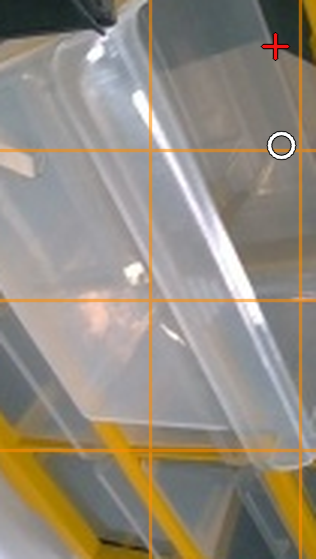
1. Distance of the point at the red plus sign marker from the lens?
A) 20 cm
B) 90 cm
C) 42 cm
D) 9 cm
A
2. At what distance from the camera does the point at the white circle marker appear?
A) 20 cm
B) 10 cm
A
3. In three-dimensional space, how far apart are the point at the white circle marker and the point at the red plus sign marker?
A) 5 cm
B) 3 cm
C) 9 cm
B
